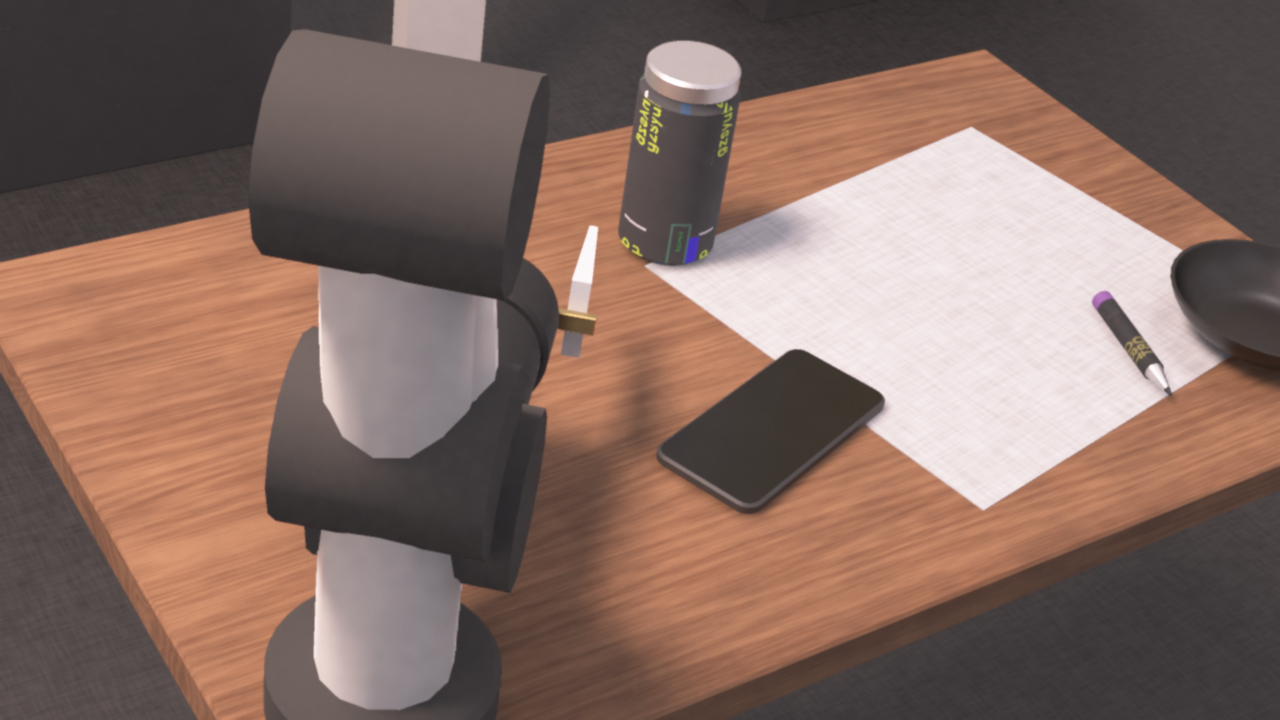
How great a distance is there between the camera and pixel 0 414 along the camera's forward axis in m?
2.213

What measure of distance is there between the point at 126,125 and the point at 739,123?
4.587 ft

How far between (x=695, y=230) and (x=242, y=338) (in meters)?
0.311

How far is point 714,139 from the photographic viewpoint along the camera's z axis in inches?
48.57

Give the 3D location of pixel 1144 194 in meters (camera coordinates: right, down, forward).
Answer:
(0.389, -0.128, 1.458)

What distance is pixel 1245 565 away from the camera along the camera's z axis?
228.5 centimetres

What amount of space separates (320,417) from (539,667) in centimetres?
24.2

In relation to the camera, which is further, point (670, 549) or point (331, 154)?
point (670, 549)

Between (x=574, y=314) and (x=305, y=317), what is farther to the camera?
(x=305, y=317)

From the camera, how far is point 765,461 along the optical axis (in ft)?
3.703

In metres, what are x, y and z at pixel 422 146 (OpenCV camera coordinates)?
(-0.079, -0.078, 0.687)

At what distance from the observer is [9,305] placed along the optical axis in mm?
1169

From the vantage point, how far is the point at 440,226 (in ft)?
2.271

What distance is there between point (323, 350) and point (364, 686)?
7.64 inches

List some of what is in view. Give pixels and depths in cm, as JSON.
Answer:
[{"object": "marker", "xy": [1131, 339], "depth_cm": 127.3}]

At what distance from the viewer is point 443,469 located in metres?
0.802

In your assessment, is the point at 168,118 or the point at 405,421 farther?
the point at 168,118

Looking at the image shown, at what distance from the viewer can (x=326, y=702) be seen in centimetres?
90.3
